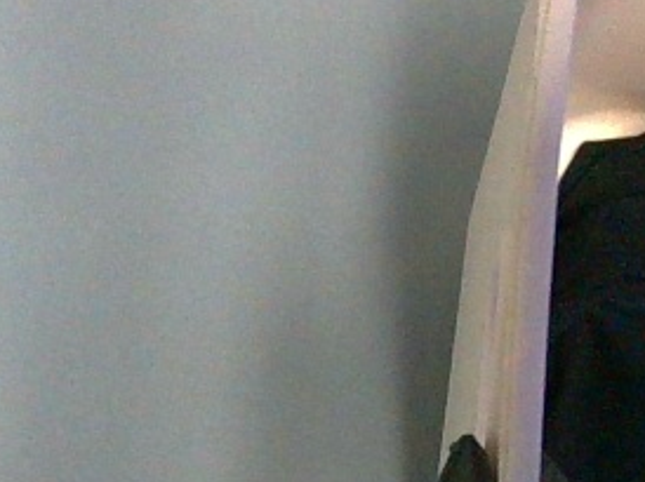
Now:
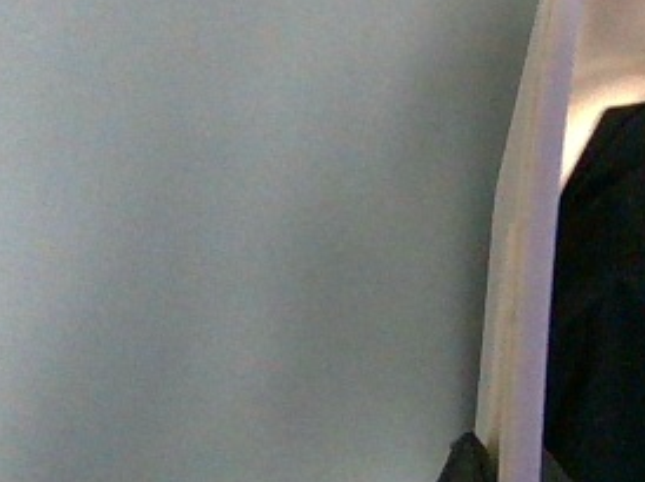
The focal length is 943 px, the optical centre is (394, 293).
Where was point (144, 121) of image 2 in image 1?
out of view
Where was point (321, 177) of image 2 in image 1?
[150, 367]
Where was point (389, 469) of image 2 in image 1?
out of view
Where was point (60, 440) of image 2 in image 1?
out of view
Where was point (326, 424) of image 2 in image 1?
out of view
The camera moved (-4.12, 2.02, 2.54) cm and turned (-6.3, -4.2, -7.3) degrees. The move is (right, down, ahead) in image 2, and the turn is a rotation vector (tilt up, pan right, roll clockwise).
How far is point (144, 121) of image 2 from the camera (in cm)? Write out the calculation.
Match in image 1: out of view, so can't triangulate
Depth ≈ 34.9 cm
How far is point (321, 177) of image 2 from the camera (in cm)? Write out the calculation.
Match in image 1: (150, 367)
Lens distortion: small
Corrected for the turn = (150, 367) rotated by (6.3, 4.2, 7.3) degrees = (222, 236)
Shift in x = 222 − 321 = -99 px
Pixels from centre = 222 − 394 = -172 px
Depth = (focal length × move right − pixels from centre × move ahead) ÷ shift = (943 × (-4.12) − (-172) × 2.54) ÷ (-99) = (-3885.16 − (-436.88)) ÷ (-99) = -3448.28 ÷ (-99) = 34.8 cm
